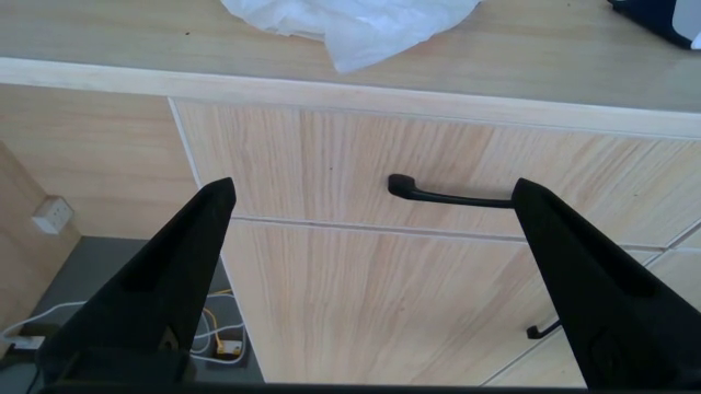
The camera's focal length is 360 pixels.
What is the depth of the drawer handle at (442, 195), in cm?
30.4
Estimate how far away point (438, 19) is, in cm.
20.0
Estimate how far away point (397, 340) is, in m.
0.552
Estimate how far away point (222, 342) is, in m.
1.004
